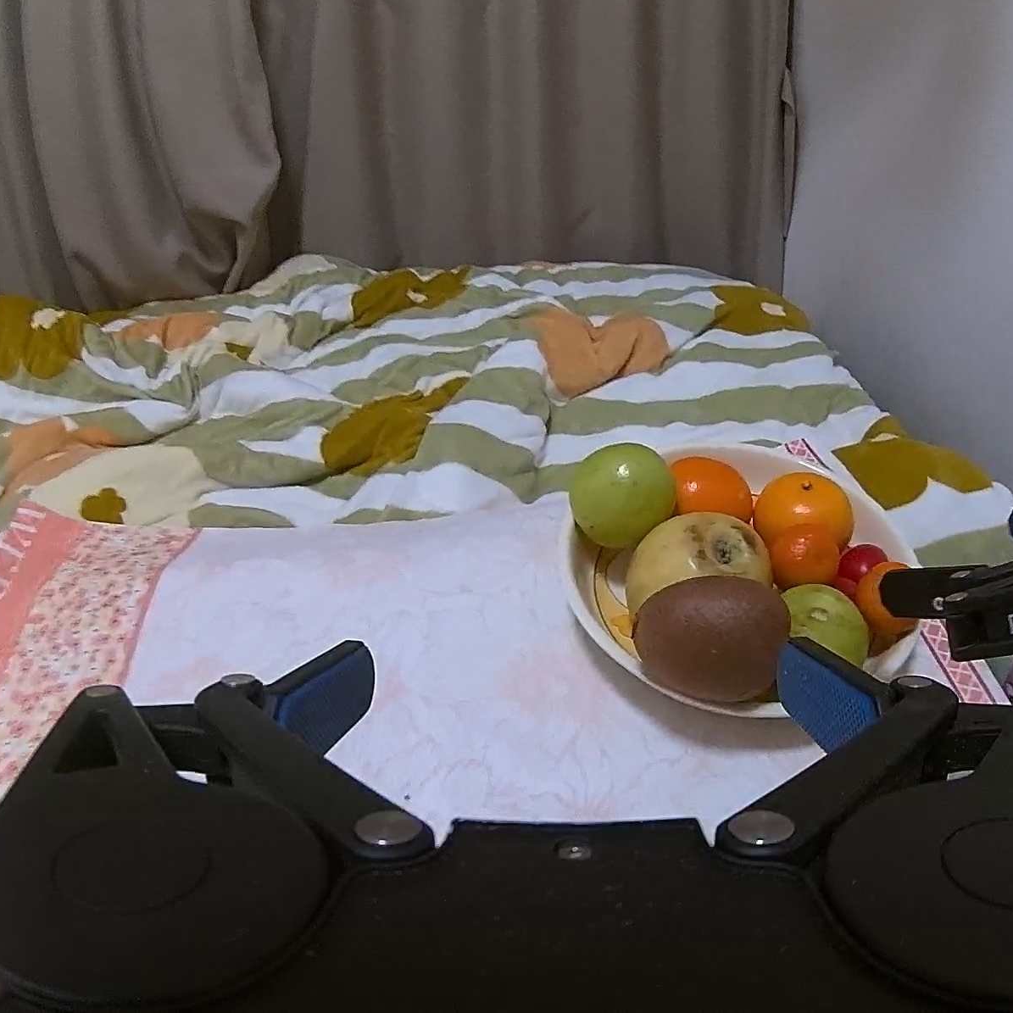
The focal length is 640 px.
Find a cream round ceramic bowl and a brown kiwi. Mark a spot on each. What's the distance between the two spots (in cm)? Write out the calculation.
Cream round ceramic bowl: at (581, 563), depth: about 33.4 cm
Brown kiwi: at (709, 636), depth: about 23.6 cm
Offset across the image: about 5.1 cm
Depth offset = 33.4 - 23.6 = 9.8 cm
Distance = sqrt(offset across the image^2 + depth offset^2) = sqrt(5.1^2 + 9.8^2) = 11.0 cm
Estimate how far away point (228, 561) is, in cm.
35.7
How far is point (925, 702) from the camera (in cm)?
8.8
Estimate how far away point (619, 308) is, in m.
1.08
